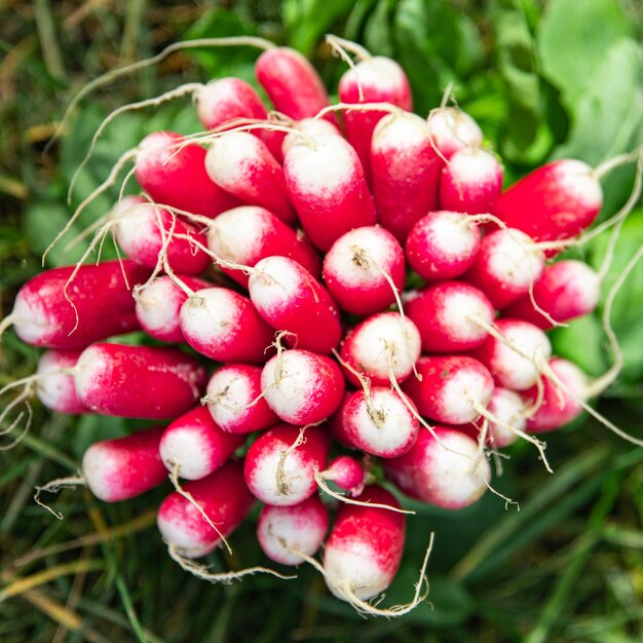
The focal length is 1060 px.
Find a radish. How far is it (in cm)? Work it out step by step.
Pixel: (138, 381)
Endpoints: (74, 376), (202, 385)
Size in pixels = √((202 - 74)² + (385 - 376)²) = 128 px
Physical size ≈ 3.5 cm
Depth = focal length × physical size / size in pixels = 1060 × 3.5 / 128 = 29.0 cm
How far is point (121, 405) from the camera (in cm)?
28.3
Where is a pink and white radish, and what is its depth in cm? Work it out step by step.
Pixel: (365, 270)
Endpoints: (353, 313), (377, 226)
Size in pixels = √((377 - 353)² + (313 - 226)²) = 90 px
Physical size ≈ 2.4 cm
Depth = focal length × physical size / size in pixels = 1060 × 2.4 / 90 = 28.3 cm
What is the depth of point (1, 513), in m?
0.36
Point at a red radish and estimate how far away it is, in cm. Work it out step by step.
Pixel: (77, 304)
Endpoints: (3, 326), (149, 275)
Size in pixels = √((149 - 3)² + (326 - 275)²) = 155 px
Physical size ≈ 4.2 cm
Depth = focal length × physical size / size in pixels = 1060 × 4.2 / 155 = 28.7 cm
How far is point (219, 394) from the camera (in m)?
0.27
